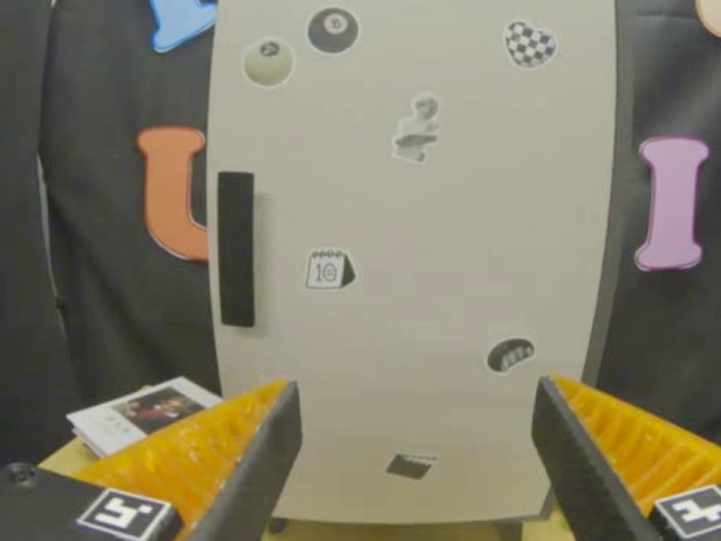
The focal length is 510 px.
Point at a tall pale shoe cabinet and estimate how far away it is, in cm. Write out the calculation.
Pixel: (421, 246)
Opposite edges: (206, 189), (615, 197)
Size in the image = √((615 − 206)² + (197 − 189)²) = 409 px
True size ≈ 37.2 cm
Depth = focal length × true size / size in the image = 510 × 37.2 / 409 = 46.4 cm
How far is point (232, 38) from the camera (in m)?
0.43
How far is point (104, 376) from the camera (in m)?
1.04
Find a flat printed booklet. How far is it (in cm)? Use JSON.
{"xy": [145, 412], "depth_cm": 70.6}
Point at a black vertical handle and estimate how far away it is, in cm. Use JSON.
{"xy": [235, 249], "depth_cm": 44.6}
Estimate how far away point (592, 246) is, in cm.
44.4
